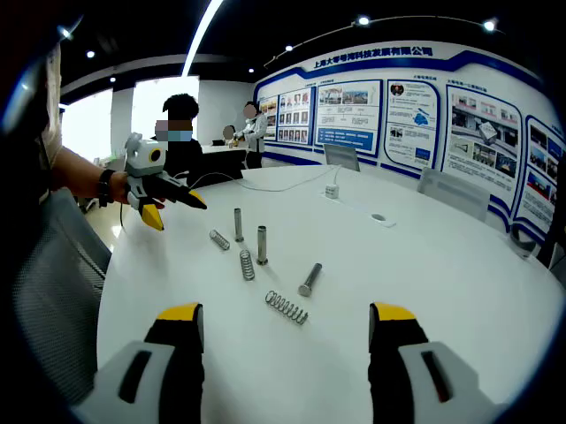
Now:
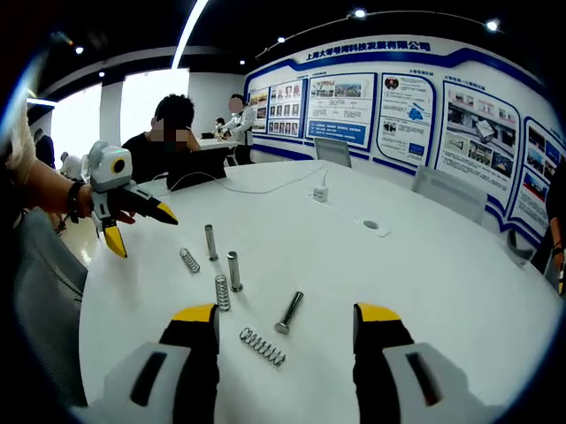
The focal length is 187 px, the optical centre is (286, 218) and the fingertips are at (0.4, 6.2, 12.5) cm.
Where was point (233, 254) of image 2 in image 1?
[263, 228]
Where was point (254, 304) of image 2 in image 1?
[277, 274]
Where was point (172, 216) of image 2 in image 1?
[202, 202]
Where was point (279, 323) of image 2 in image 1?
[303, 285]
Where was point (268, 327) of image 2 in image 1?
[291, 291]
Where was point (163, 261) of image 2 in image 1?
[192, 241]
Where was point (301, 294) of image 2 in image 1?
[320, 265]
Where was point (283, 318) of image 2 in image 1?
[305, 282]
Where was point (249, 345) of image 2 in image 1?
[274, 307]
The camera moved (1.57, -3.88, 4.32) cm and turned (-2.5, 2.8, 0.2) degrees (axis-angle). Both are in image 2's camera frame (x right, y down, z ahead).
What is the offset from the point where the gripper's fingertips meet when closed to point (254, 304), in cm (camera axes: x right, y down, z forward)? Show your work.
Match in image 1: (277, 274)
Lens distortion: too large to triangulate
Depth by eye ≈ 20.7 cm
Right of the camera ≈ -3.9 cm
Down from the camera ≈ 10.4 cm
From the fingertips = (right, down, depth) − fingertips = (-3.9, 10.4, 20.7) − (0.4, 6.2, 12.5) = (-4.3, 4.2, 8.2) cm
Between the fingers? no
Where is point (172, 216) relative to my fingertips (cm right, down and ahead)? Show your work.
Match in image 1: (202, 202)
Lens distortion: too large to triangulate
Depth by eye ≈ 26.3 cm
Right of the camera ≈ -18.4 cm
Down from the camera ≈ -0.3 cm
From the fingertips = (right, down, depth) − fingertips = (-18.4, -0.3, 26.3) − (0.4, 6.2, 12.5) = (-18.8, -6.5, 13.8) cm
Between the fingers? no
